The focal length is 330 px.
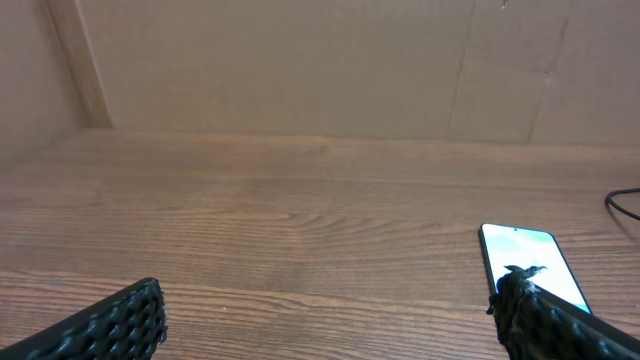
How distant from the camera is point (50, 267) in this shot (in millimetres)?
333

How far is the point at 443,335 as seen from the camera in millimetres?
264

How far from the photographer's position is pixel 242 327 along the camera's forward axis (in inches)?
10.74

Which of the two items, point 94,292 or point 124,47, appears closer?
point 94,292

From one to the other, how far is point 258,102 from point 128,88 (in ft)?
0.835

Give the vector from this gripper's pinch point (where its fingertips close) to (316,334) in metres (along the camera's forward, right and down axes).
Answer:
(0.171, -0.003, 0.093)

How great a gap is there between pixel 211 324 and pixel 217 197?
0.201 metres

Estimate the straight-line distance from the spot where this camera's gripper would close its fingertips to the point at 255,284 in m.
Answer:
0.235

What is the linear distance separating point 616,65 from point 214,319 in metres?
0.688

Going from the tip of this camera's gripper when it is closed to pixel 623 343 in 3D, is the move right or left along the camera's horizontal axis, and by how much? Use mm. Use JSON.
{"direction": "right", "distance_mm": 61}

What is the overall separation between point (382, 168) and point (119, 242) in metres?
0.366

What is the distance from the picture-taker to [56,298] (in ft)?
0.980

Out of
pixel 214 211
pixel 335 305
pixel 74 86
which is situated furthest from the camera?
pixel 74 86

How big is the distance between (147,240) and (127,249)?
2.2 centimetres

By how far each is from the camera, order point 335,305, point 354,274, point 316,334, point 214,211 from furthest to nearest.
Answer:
point 214,211 > point 354,274 > point 335,305 > point 316,334

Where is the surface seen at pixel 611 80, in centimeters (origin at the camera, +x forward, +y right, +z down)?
(53.0, 47.9, -16.5)

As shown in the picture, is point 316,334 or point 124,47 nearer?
point 316,334

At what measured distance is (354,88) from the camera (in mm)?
577

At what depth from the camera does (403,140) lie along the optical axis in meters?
0.600

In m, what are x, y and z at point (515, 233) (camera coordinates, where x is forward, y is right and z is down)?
(0.359, 0.217, 0.059)

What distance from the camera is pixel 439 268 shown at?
0.328 m

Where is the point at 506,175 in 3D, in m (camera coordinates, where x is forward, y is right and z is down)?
(0.487, 0.280, -0.008)

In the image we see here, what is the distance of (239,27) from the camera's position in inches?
21.54

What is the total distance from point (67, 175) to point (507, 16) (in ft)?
2.389

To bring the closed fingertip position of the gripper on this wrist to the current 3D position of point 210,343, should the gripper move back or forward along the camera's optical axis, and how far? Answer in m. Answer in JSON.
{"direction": "forward", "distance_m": 0.164}

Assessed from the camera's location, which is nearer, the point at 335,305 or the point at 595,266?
the point at 335,305

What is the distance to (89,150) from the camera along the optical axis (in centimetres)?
57.9
